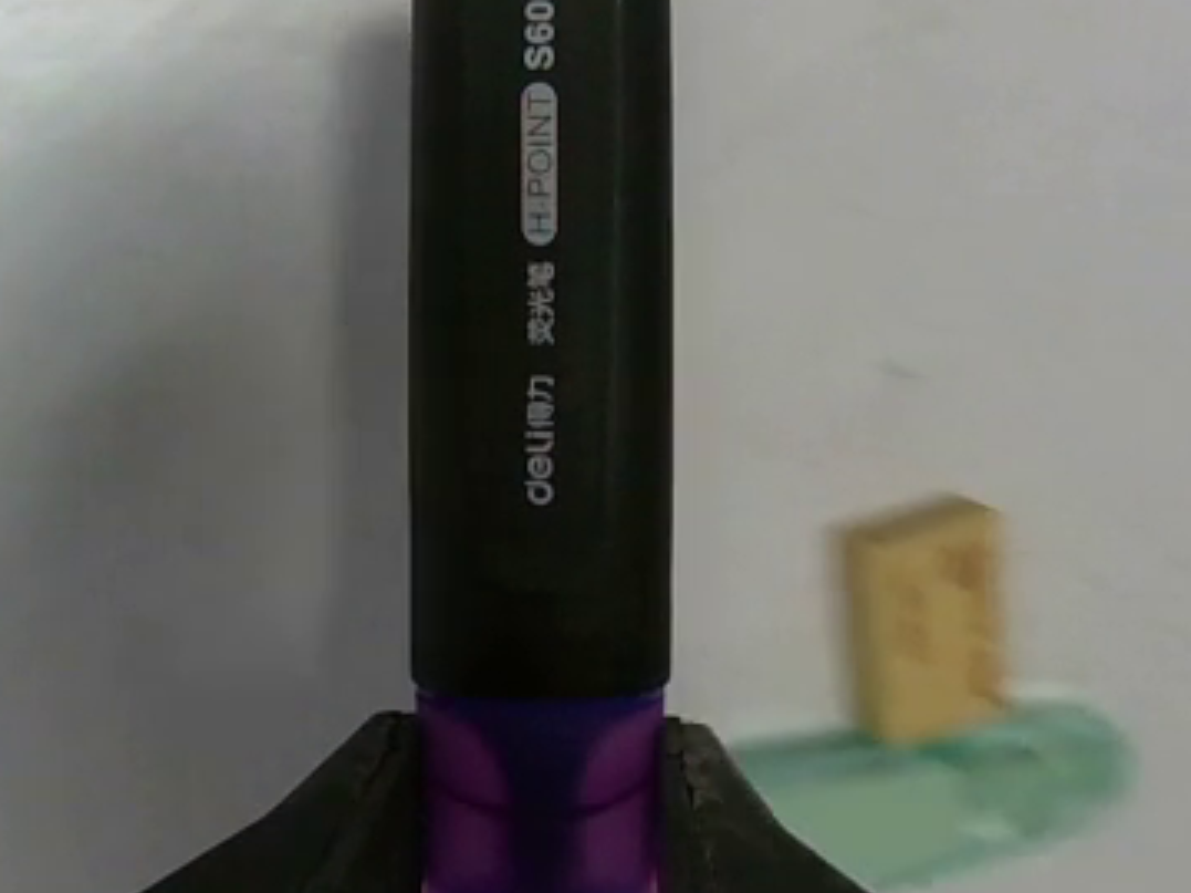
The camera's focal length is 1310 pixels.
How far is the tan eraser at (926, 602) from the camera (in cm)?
19.9
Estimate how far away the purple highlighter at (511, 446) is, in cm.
12.8
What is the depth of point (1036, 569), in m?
0.210
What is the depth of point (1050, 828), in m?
0.228
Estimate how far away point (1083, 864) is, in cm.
23.6
